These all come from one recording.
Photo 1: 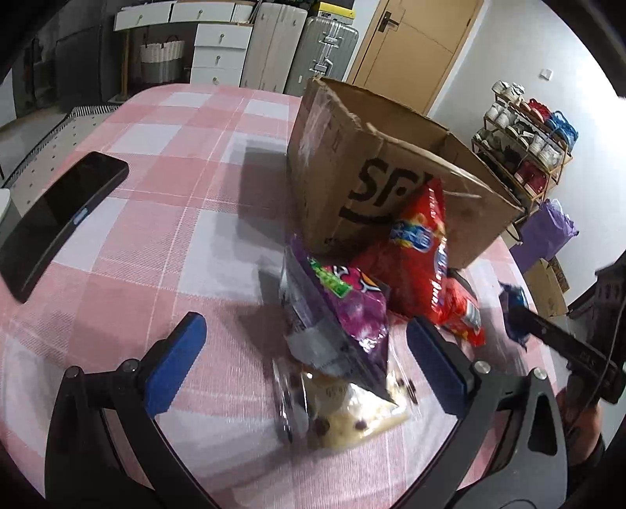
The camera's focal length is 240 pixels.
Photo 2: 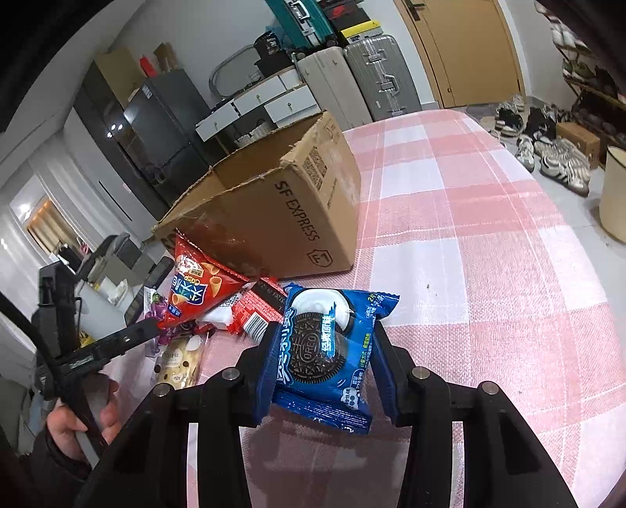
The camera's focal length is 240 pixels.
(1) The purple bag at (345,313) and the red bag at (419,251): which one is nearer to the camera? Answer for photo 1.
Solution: purple bag
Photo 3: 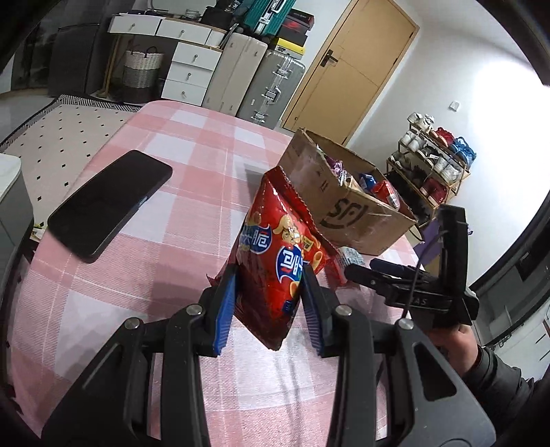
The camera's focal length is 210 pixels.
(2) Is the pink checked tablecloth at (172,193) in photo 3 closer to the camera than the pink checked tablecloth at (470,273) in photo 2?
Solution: No.
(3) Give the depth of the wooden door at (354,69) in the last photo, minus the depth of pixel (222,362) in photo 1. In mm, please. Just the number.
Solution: 2137
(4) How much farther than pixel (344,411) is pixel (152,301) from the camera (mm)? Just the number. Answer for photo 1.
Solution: 25
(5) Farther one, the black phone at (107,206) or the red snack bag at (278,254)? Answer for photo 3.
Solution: black phone
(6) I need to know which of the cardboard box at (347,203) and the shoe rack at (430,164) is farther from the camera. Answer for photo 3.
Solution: shoe rack
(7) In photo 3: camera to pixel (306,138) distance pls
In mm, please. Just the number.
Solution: 340
